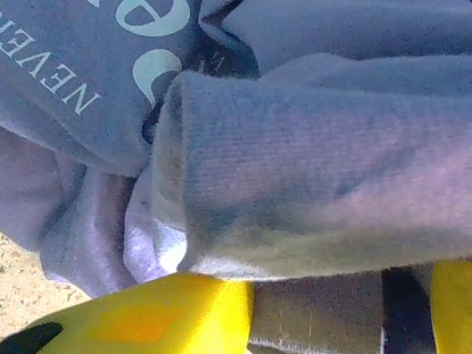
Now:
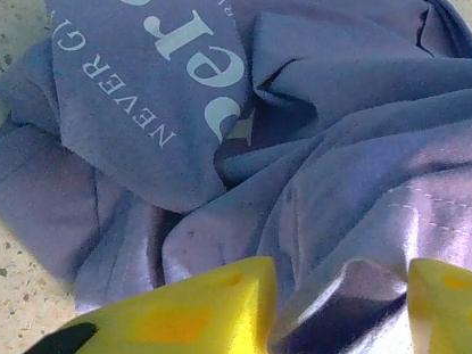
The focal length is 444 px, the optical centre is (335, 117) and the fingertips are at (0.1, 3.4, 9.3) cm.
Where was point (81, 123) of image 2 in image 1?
out of view
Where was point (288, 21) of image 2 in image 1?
out of view
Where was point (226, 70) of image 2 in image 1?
[167, 14]
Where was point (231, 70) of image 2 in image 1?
[173, 14]
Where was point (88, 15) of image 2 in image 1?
out of view
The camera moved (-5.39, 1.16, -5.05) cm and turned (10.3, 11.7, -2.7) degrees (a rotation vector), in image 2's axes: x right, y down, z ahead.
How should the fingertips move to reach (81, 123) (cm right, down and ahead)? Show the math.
In image 1: out of view, so can't triangulate
Depth by eye ≈ 19.1 cm
Right of the camera = (x − centre x) × depth ÷ focal length = (81 − 335) × 19.1 ÷ 444 = -10.9 cm
Down from the camera = (y − centre y) × depth ÷ focal length = (123 − 117) × 19.1 ÷ 444 = 0.3 cm
From the fingertips = (right, down, depth) − fingertips = (-10.9, 0.3, 19.1) − (0.1, 3.4, 9.3) = (-11.0, -3.1, 9.8) cm
Is that point where the fingertips would close? no
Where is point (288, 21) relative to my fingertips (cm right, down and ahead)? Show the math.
In image 1: out of view, so can't triangulate
Depth by eye ≈ 28.3 cm
Right of the camera = (x − centre x) × depth ÷ focal length = (288 − 335) × 28.3 ÷ 444 = -3.0 cm
Down from the camera = (y − centre y) × depth ÷ focal length = (21 − 117) × 28.3 ÷ 444 = -6.1 cm
From the fingertips = (right, down, depth) − fingertips = (-3.0, -6.1, 28.3) − (0.1, 3.4, 9.3) = (-3.1, -9.5, 19.0) cm
Is that point where the fingertips would close? no
